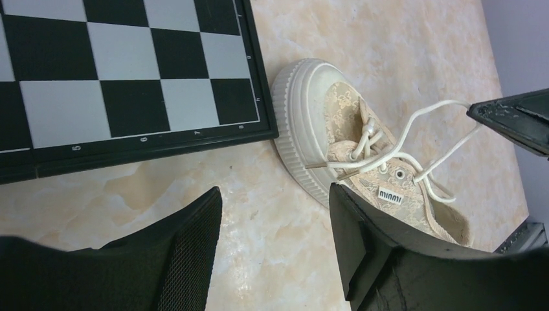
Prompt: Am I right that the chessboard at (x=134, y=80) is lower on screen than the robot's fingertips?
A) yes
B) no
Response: B

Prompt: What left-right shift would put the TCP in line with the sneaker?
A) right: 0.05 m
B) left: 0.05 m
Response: A

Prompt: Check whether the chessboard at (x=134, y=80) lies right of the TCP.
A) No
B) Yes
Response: A

